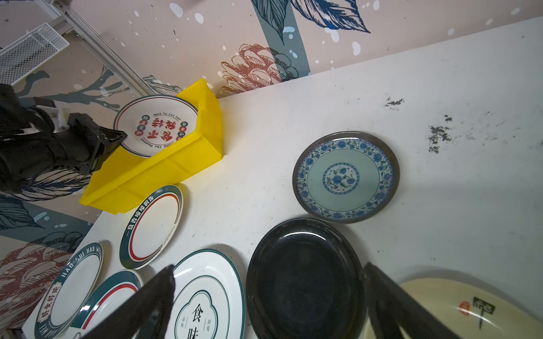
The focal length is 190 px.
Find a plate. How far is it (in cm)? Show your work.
Location: (346, 177)
Edges: (346, 131), (346, 223)
Apparent span = 223 - 131 = 92 px
Physical span ≈ 14.7 cm
Distance = focal length * physical span / apparent span = 190 * 14.7 / 92 = 30.4 cm
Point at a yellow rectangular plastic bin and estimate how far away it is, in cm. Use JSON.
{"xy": [129, 177], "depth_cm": 43.5}
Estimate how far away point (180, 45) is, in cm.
56.4
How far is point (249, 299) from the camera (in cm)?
24.8
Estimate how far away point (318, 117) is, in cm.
39.7
